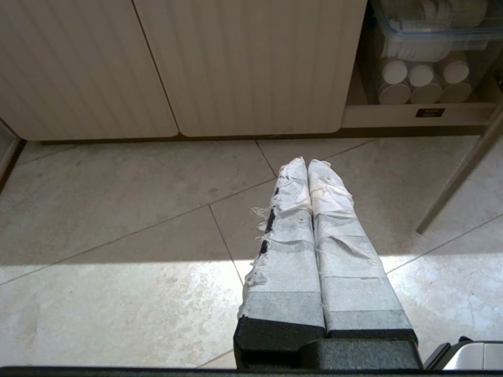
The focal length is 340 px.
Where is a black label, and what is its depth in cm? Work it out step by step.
Pixel: (425, 113)
Endpoints: (416, 112), (443, 112)
Span in the image = 443 − 416 = 27 px
Physical span ≈ 7.2 cm
Distance = focal length × physical span ÷ span in the image = 340 × 7.2 ÷ 27 = 90.7 cm
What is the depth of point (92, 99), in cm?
80.1
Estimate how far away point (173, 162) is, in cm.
94.7
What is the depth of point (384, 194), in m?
0.888
